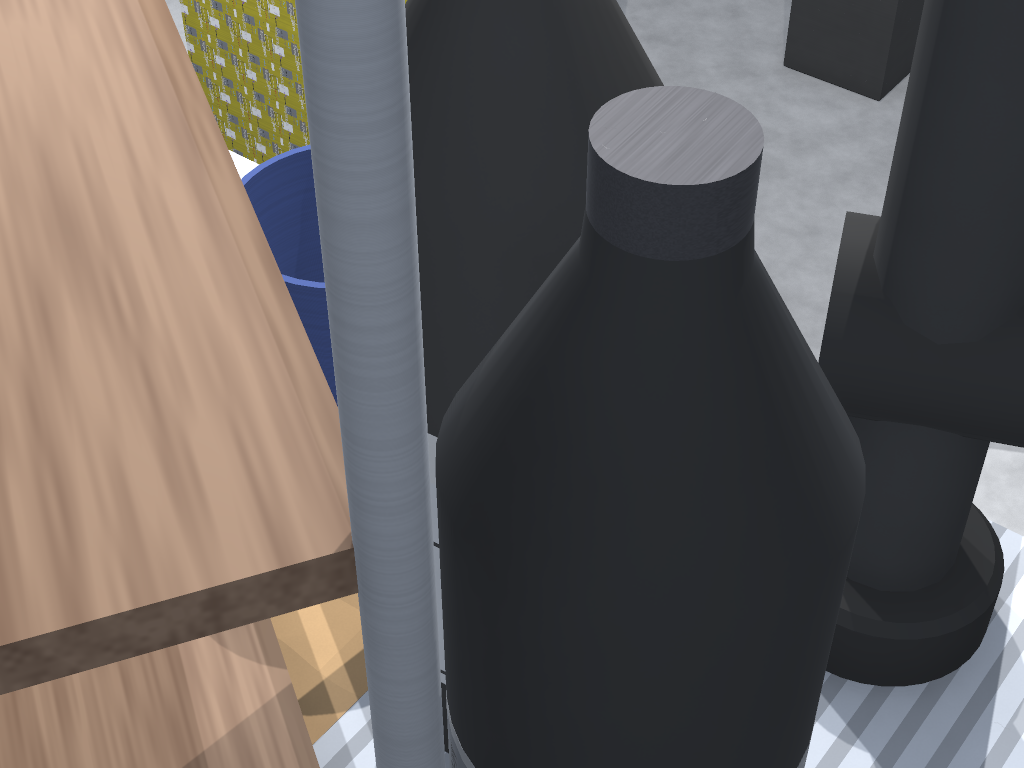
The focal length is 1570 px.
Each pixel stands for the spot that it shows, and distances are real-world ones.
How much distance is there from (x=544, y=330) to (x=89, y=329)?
91 mm

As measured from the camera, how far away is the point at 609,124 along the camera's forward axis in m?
0.27

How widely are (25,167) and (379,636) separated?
14.4 centimetres

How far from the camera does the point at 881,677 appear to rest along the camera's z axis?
555mm

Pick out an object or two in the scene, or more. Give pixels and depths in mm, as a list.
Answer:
- bottle (647, 479): 284 mm

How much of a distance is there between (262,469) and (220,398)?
0.069ft

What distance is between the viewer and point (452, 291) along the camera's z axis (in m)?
0.40

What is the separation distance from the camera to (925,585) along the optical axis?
55.1 cm

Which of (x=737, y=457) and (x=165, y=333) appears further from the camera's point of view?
(x=165, y=333)

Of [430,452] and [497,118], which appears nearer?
[497,118]

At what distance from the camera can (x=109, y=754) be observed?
52.9cm

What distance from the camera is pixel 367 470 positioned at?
24.9cm

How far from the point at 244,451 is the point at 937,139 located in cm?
22.4

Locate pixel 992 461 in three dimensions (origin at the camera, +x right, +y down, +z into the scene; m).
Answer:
(0.579, 0.093, 1.896)

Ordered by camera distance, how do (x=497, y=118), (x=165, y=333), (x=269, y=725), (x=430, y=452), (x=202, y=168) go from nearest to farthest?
(x=165, y=333)
(x=202, y=168)
(x=497, y=118)
(x=430, y=452)
(x=269, y=725)

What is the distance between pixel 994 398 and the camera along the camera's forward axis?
1.546 feet

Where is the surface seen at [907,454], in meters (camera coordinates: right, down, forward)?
(0.127, 0.023, 0.505)

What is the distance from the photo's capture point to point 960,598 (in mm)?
548
